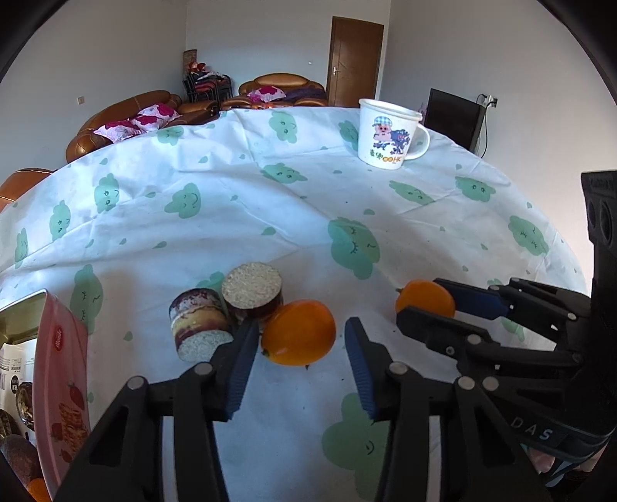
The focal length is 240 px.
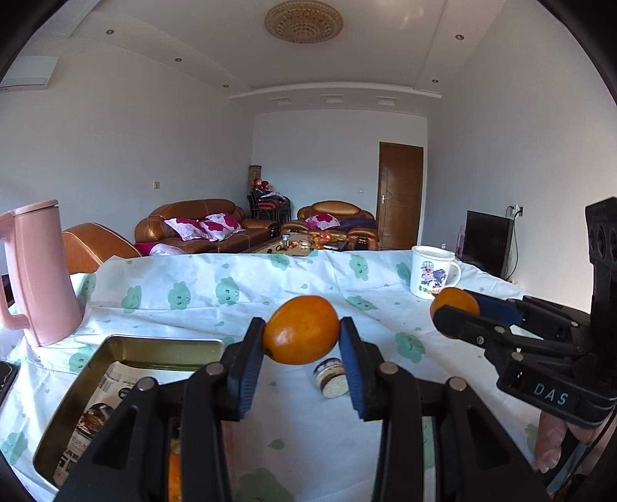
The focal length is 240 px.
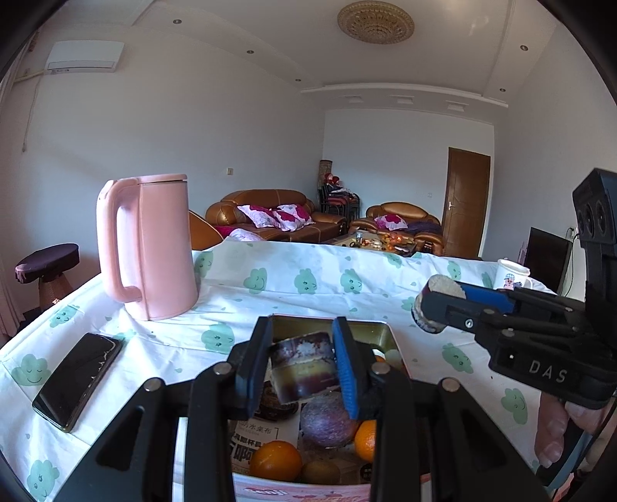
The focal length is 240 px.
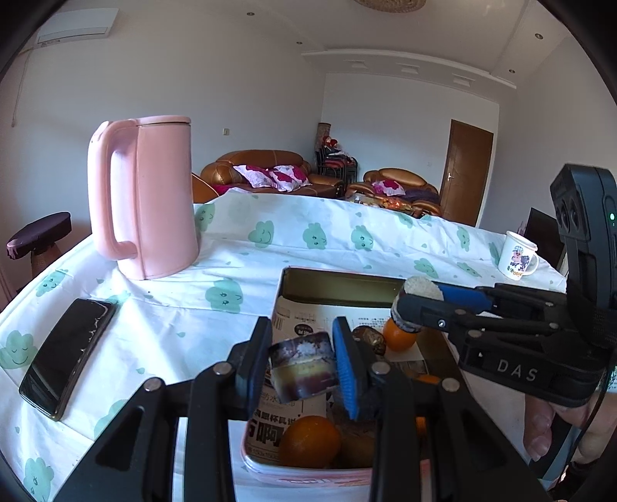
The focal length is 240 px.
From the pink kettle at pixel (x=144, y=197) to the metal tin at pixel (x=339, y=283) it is 259 millimetres.
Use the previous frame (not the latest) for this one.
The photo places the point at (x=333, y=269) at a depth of 484 millimetres.
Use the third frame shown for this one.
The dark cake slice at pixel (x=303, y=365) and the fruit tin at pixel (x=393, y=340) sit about 183 millimetres from each other.
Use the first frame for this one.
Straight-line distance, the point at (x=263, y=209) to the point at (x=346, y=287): 113 millimetres.
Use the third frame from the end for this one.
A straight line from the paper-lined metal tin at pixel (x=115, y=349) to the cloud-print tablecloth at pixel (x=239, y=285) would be 259 millimetres long.
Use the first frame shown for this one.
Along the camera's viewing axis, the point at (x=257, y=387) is 115 millimetres out.
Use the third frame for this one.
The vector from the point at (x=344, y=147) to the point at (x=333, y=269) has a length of 4721 millimetres.
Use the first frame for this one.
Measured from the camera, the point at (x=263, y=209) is 222 millimetres away.
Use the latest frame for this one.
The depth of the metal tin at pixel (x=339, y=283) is 263 millimetres.
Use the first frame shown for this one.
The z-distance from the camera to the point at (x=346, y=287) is 166 millimetres.
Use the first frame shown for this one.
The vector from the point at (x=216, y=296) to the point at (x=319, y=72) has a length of 4416 millimetres.
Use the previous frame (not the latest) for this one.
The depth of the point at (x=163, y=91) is 1644 millimetres.
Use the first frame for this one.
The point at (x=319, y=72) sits 3043 millimetres from the camera.
